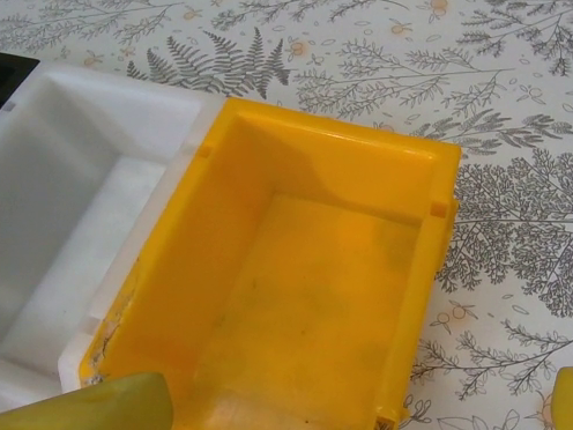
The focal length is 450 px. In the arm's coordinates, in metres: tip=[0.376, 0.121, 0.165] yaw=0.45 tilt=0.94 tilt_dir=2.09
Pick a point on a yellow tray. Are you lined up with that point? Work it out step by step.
Yellow tray: at (274, 295)
Where the gripper would land if lowered vertically: (382, 421)
Offset right in the picture: about -0.063 m
Offset up in the picture: about 0.075 m
Picture right, in the arm's axes = (cos(yaw), sin(yaw)) = (cos(0.45), sin(0.45)) = (0.900, 0.435)
Picture up, in the arm's axes = (-sin(yaw), cos(yaw)) = (-0.435, 0.900)
Move = offset right * picture right + offset up * picture up = -0.063 * (0.900, 0.435) + 0.075 * (-0.435, 0.900) = (-0.089, 0.040) m
Target = tip + move = (0.376, 0.121) + (-0.089, 0.040) = (0.287, 0.161) m
Distance to move = sqrt((-0.089)^2 + 0.040^2) = 0.098 m
Lined up (within 0.02 m)? 0.098 >= 0.02, so no
